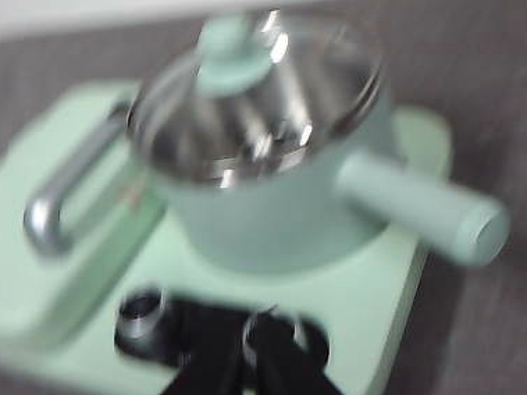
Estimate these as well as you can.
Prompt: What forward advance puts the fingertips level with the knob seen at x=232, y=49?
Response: The knob seen at x=232, y=49: 242 millimeters.

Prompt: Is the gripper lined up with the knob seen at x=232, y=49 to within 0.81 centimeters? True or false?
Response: False.

